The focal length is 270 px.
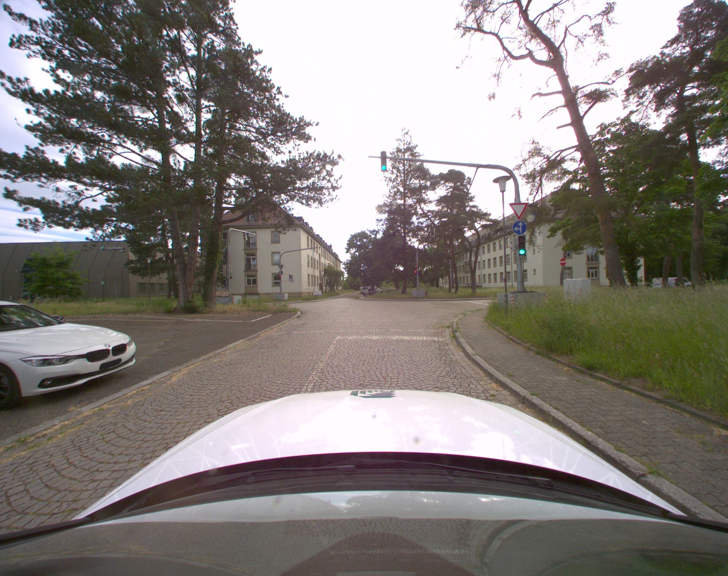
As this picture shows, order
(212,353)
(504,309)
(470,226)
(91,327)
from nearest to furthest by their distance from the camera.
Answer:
1. (91,327)
2. (212,353)
3. (504,309)
4. (470,226)

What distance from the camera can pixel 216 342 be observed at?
810cm

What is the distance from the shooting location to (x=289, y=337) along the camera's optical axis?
855 centimetres

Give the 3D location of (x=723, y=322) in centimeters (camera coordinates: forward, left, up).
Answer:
(337, -438, -44)

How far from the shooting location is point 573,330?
5159mm

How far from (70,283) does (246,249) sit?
20.7 m

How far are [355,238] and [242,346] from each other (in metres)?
48.3

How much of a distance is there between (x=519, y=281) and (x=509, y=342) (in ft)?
172

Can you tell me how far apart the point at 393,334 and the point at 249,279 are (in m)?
43.8

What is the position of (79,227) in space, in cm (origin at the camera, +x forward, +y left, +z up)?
(1102, 1174, 234)

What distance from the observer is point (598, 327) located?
502 cm

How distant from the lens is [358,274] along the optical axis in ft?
175

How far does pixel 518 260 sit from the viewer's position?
52.4 metres

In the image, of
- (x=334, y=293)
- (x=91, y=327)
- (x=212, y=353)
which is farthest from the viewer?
(x=334, y=293)

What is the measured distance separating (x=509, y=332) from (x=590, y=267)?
4977cm

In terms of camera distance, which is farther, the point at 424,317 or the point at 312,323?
the point at 424,317

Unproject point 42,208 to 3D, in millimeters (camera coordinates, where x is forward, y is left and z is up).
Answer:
(10964, 13157, 3094)

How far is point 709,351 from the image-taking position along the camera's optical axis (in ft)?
10.9

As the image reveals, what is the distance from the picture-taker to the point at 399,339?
7.83 m

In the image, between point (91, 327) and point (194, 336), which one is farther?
point (194, 336)

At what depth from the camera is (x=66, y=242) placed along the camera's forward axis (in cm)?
4466

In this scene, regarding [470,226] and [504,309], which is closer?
[504,309]

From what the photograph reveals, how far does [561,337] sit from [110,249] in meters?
61.2
